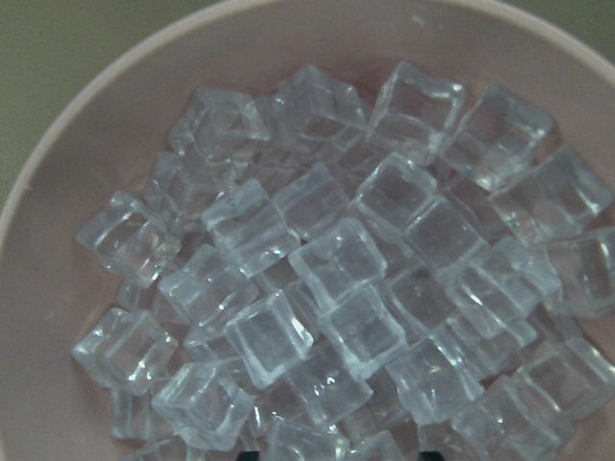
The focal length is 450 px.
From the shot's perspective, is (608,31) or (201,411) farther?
(608,31)

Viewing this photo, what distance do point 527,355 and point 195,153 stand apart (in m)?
0.133

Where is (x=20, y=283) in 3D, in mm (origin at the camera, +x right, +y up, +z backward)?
(-84, -15, -130)

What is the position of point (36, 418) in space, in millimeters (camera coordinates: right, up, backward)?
(-83, -57, -136)

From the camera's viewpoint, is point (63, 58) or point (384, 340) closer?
point (384, 340)

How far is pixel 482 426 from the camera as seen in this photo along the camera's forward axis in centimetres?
15.5

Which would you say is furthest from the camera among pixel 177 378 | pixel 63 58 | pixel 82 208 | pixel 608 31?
pixel 63 58

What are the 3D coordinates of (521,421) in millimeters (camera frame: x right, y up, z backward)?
(74, -65, -154)

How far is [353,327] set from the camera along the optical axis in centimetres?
15.5

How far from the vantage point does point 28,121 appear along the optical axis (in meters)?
0.219

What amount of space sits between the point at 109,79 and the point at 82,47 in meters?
0.125

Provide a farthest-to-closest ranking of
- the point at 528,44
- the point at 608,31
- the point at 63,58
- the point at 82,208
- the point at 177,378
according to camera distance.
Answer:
the point at 63,58, the point at 608,31, the point at 177,378, the point at 82,208, the point at 528,44

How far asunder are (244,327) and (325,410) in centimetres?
4.1

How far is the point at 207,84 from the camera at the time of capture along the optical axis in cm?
13.7

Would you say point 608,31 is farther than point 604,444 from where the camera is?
Yes

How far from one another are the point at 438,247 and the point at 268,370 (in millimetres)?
73

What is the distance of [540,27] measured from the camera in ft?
0.342

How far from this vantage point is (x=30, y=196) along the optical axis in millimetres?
121

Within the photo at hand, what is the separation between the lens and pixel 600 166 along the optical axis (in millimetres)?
136

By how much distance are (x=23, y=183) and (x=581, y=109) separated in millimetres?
152

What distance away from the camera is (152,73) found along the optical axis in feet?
0.389

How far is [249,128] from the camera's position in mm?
151

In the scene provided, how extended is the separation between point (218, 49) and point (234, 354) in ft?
0.332
